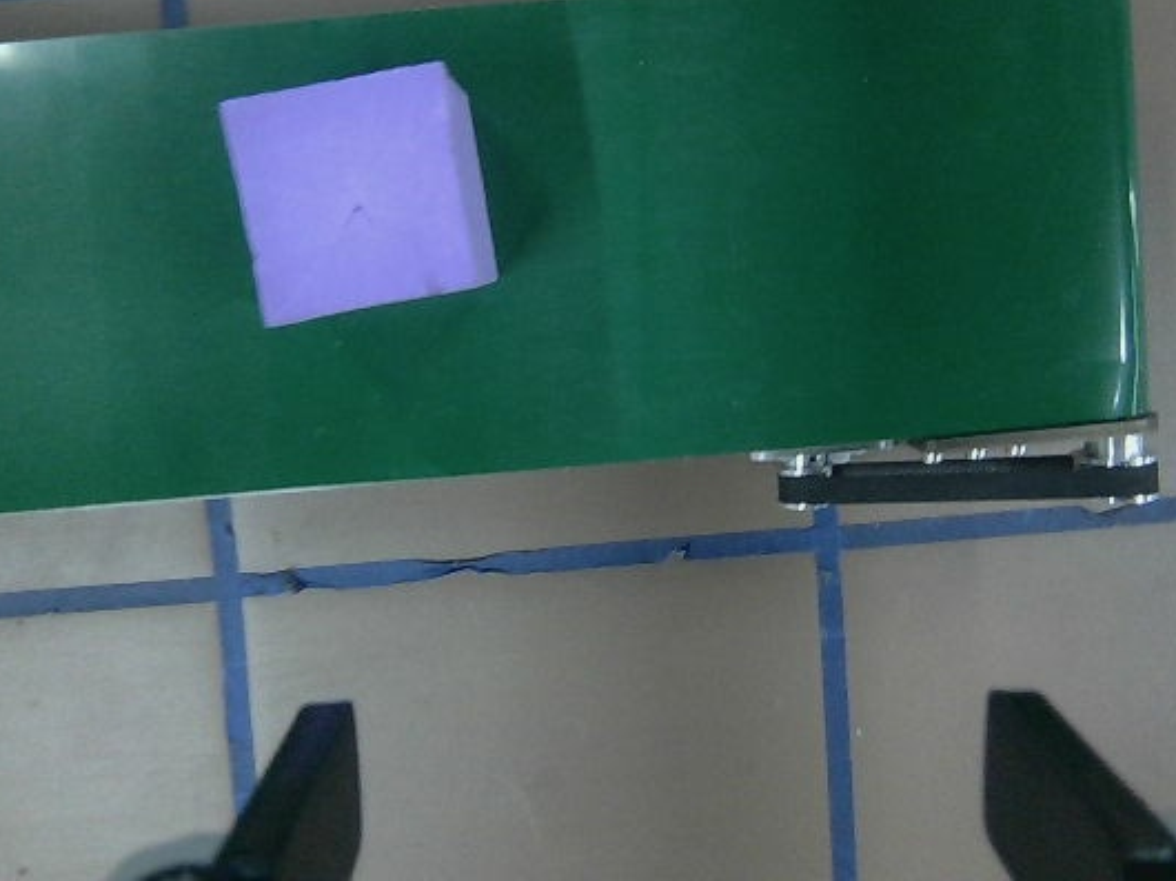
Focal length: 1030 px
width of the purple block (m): 0.069
